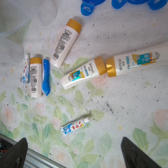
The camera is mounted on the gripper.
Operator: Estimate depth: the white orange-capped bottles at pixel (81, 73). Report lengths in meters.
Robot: 0.24 m
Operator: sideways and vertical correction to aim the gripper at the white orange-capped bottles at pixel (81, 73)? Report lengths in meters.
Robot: right: 0.02 m / up: 0.01 m
